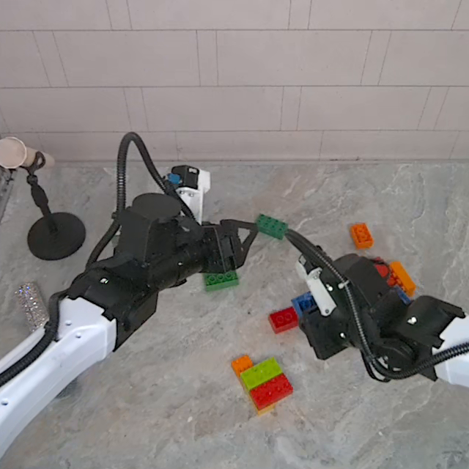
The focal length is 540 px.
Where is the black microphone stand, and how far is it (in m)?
(56, 236), 1.066 m
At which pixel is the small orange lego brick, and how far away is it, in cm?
(363, 239), 106.4 cm
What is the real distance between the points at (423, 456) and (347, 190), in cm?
54.0
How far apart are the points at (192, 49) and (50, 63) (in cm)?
27.9
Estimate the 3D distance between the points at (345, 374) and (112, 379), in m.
0.387
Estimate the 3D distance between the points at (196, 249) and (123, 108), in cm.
54.9
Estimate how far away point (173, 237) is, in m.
0.621
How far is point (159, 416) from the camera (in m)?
0.859
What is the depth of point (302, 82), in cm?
110.0
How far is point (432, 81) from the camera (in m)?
1.097
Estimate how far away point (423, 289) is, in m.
1.006
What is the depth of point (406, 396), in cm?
88.3
